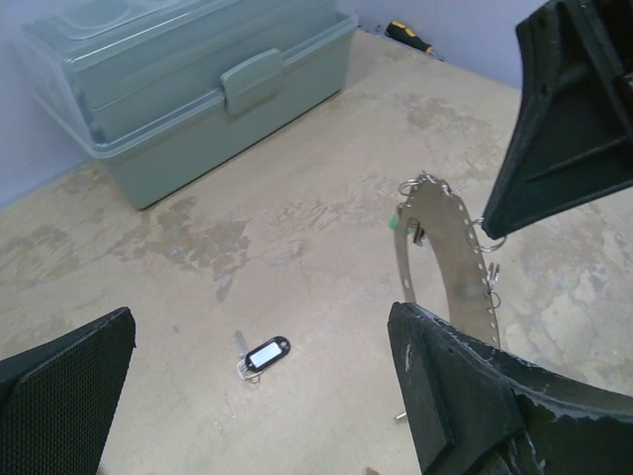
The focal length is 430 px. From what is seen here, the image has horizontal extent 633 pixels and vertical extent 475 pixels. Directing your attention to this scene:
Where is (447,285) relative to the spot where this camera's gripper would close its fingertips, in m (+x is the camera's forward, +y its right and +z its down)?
(0.159, 0.109, 0.008)

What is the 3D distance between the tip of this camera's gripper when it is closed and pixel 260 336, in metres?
0.295

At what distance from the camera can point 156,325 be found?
1.445 ft

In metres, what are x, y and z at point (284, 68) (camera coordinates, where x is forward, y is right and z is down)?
(0.557, -0.043, -0.221)

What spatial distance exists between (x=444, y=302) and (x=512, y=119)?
34.9 cm

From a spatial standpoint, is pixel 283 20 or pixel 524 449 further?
pixel 283 20

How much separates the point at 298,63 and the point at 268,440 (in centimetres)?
46.6

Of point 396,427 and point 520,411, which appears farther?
point 396,427

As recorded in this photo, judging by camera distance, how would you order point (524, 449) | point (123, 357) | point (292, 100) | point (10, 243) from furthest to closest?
point (292, 100), point (10, 243), point (123, 357), point (524, 449)

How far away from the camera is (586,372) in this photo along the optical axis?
40.2 centimetres

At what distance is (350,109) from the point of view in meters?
0.676

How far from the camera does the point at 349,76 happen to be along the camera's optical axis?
0.739 m

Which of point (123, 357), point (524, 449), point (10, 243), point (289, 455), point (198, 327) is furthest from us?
point (10, 243)

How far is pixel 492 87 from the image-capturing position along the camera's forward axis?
70.4 centimetres

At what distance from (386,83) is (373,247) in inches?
13.85

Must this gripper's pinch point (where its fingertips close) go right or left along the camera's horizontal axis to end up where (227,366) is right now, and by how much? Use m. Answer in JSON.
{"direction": "left", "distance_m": 0.070}

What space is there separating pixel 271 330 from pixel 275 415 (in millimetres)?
86

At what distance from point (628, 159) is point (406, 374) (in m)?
0.177

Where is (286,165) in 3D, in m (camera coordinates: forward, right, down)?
(0.595, -0.043, -0.100)

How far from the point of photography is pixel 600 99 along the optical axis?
0.219 metres

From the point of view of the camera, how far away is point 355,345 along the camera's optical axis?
42.2 centimetres

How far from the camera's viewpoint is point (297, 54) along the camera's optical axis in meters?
0.570

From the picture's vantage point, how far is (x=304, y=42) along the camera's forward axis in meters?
0.587

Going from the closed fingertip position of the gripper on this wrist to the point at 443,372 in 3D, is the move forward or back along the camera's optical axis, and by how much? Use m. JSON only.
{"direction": "back", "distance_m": 0.044}

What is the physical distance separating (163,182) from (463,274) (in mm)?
398

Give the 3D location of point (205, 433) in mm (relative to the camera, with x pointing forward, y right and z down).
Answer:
(370, -100, 175)

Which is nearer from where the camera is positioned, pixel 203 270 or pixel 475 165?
pixel 203 270
